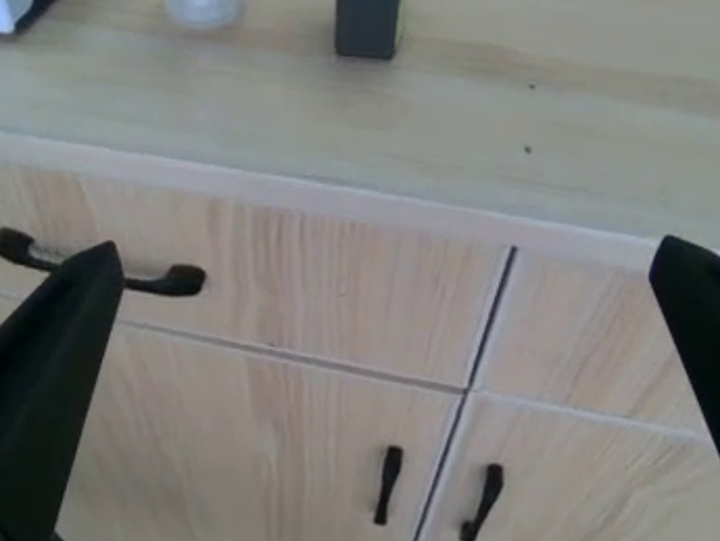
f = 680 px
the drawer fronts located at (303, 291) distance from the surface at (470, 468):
0.246 m
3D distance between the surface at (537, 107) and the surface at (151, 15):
0.235 m
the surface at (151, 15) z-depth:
0.412 m
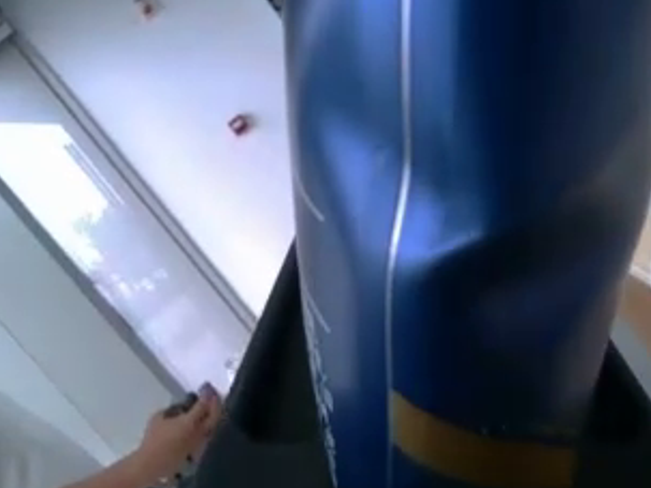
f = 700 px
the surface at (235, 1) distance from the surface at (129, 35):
0.461 m
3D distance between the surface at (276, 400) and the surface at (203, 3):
3.013 m
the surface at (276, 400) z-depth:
0.084 m
